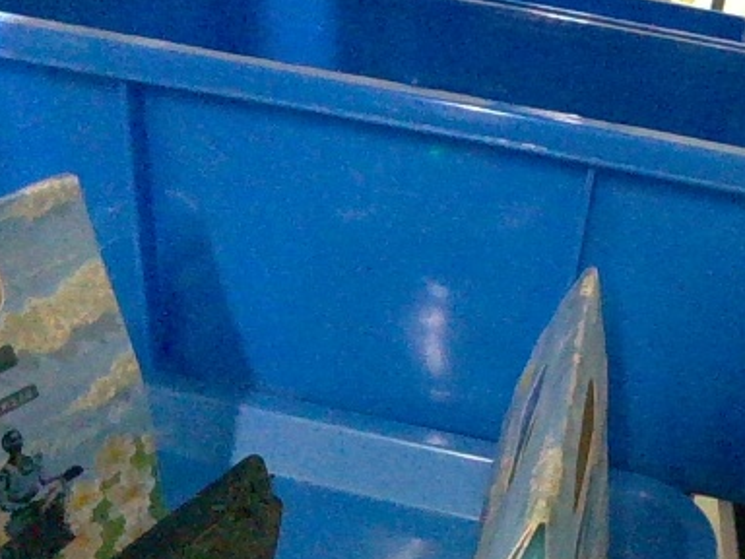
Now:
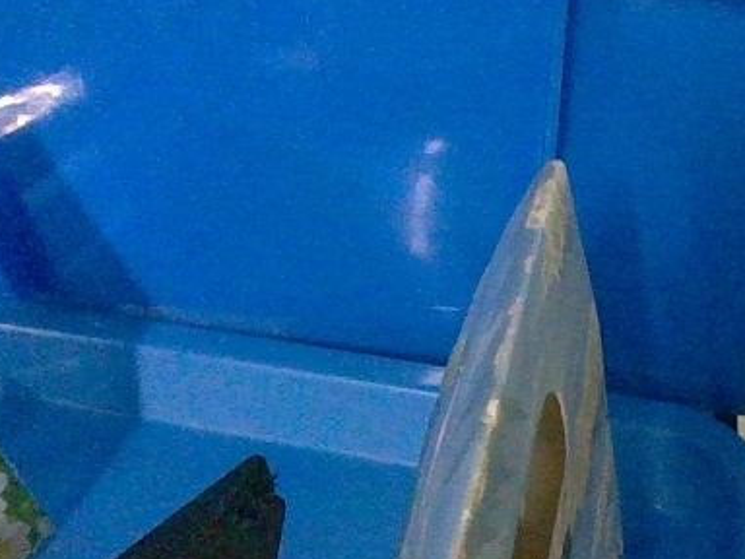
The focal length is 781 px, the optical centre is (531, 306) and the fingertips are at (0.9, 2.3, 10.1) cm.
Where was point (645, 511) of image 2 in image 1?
[621, 554]
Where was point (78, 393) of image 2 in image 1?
[191, 440]
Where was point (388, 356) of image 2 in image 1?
[408, 423]
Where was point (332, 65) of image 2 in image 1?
[410, 214]
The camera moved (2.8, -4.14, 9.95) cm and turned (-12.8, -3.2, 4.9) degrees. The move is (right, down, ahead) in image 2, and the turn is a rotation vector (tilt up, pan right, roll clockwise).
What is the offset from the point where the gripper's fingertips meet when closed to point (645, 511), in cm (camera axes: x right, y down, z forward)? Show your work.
Same point in image 1: (621, 554)
Lens distortion: small
With the camera's turn undone = (621, 554) rotated by (12.8, 3.2, -4.9) degrees = (674, 363)
Disparity in y = 363 - 511 = -148 px
Pixels from centre = 363 - 306 = 57 px
Depth = (focal length * move down - pixels from centre * move ahead) / disparity = (781 * (-4.14) - 57 * 9.95) / (-148) = (-3233.34 - 567.15) / (-148) = -3800.49 / (-148) = 25.7 cm
Right of the camera = (x - centre x) * depth / focal length = (645 - 531) * 25.7 / 781 = 3.8 cm
Down from the camera = (y - centre y) * depth / focal length = (511 - 306) * 25.7 / 781 = 6.7 cm
From the fingertips = (right, down, depth) - fingertips = (3.8, 6.7, 25.7) - (0.9, 2.3, 10.1) = (2.9, 4.4, 15.6) cm
Would the fingertips close on that exact spot? no
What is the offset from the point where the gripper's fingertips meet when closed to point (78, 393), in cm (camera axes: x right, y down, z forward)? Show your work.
Same point in image 1: (191, 440)
Lens distortion: small
With the camera's turn undone = (191, 440) rotated by (12.8, 3.2, -4.9) degrees = (252, 289)
Disparity in x = 252 - 78 = 174 px
Pixels from centre = 252 - 531 = -279 px
Depth = (focal length * move right - pixels from centre * move ahead) / disparity = (781 * 2.8 - (-279) * 9.95) / 174 = (2186.8 - (-2776.05)) / 174 = 4962.85 / 174 = 28.5 cm
Right of the camera ≈ -16.7 cm
Down from the camera ≈ 3.2 cm
From the fingertips = (right, down, depth) - fingertips = (-16.7, 3.2, 28.5) - (0.9, 2.3, 10.1) = (-17.6, 0.9, 18.4) cm
Would the fingertips close on that exact spot? no
